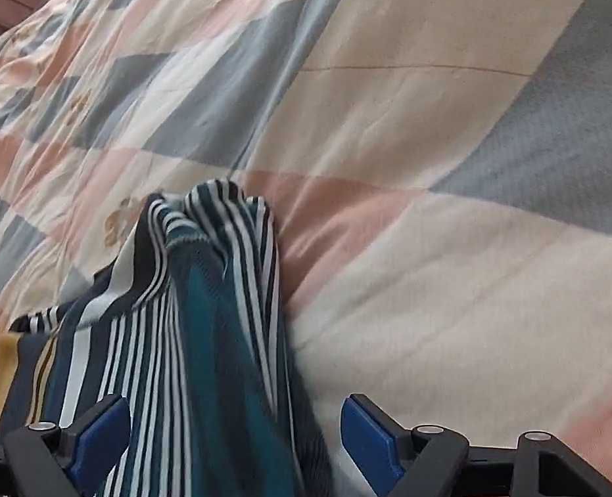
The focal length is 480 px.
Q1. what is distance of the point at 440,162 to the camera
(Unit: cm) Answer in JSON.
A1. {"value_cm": 20.6}

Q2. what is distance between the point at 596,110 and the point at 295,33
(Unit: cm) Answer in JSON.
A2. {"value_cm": 20.4}

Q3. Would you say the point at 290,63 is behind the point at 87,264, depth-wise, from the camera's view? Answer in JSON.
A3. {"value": false}

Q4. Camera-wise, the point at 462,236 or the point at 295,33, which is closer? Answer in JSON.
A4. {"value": "point at 462,236"}

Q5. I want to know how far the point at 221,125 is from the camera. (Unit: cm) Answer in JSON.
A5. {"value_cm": 33.8}

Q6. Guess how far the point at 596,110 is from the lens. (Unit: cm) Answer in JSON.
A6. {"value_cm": 16.3}

